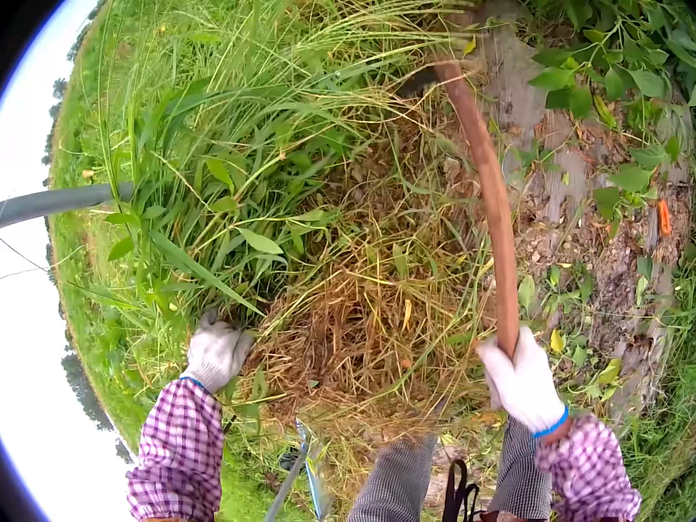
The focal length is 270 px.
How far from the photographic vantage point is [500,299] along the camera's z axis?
0.25 metres

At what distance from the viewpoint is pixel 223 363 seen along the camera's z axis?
34.5 cm

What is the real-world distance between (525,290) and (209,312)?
70.3 cm

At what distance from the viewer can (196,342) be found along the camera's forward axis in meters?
0.36

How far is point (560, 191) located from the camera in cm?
48.0

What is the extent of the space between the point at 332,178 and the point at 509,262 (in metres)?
0.56

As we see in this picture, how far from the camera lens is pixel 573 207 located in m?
0.47

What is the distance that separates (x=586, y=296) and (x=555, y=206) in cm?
25.8

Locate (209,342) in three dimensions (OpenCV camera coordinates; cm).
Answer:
(-21.6, 12.2, 36.0)

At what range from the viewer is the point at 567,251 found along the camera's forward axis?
0.51 meters

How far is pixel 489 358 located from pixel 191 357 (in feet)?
1.35

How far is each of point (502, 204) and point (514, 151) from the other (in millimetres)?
380

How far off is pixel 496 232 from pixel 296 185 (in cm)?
28.0

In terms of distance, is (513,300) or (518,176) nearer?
(513,300)

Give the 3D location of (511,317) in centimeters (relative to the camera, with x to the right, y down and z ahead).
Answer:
(17.1, 5.9, 24.0)

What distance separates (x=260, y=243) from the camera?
32.4 centimetres

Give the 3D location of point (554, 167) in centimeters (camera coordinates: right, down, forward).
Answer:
(47.9, -22.9, 46.3)

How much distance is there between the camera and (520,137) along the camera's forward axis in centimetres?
47.3

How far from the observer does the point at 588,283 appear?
0.48 m
